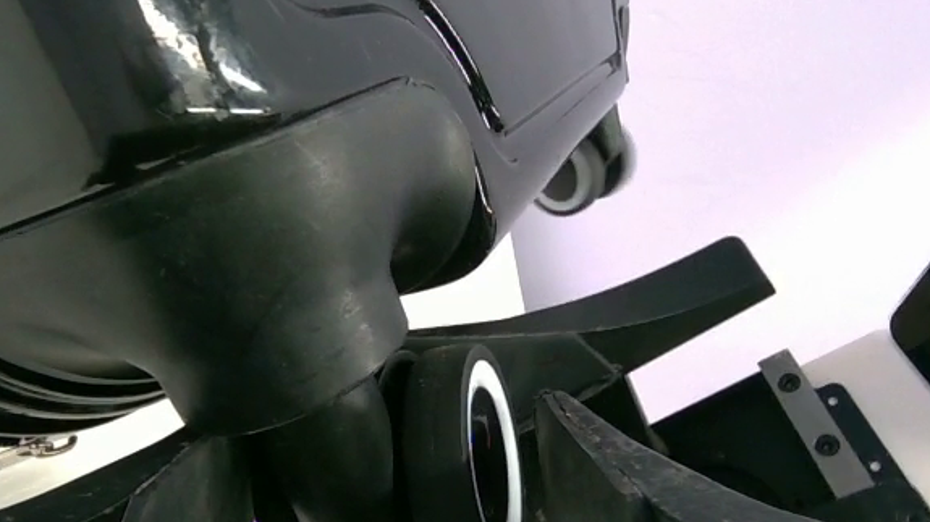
By my estimate, the castor wheel near 461,458 is twelve centimetres from the camera.
The twin black caster wheel near 458,496 is located four centimetres from the end effector's fingertips.
